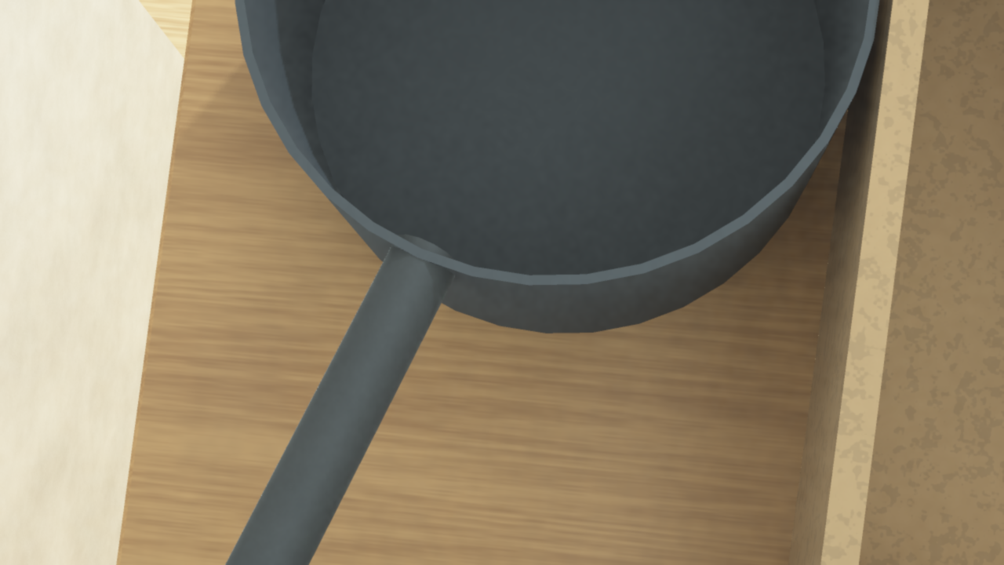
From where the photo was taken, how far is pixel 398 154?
69.8cm

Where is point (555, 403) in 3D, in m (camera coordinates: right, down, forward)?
(0.019, 0.043, 0.683)

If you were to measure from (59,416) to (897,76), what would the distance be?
2.505ft

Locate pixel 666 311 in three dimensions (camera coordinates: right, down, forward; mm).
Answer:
(58, 10, 681)

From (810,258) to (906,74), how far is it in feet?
0.412

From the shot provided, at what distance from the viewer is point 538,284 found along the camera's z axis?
57.4cm

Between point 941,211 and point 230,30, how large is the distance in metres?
0.269

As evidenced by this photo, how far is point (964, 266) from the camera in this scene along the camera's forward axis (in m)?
0.679

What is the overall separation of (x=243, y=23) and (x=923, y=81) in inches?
9.93

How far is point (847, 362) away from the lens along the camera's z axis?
0.559 metres

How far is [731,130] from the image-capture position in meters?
0.692

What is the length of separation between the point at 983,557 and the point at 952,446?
0.040 metres

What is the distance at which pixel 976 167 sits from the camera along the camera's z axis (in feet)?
2.247

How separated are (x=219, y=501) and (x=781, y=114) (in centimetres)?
24.5

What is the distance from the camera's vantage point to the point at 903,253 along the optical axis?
2.234 feet

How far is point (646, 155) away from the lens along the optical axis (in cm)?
69.2

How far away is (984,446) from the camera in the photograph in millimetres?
667

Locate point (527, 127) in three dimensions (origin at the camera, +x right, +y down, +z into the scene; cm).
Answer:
(0.9, -5.6, 69.7)
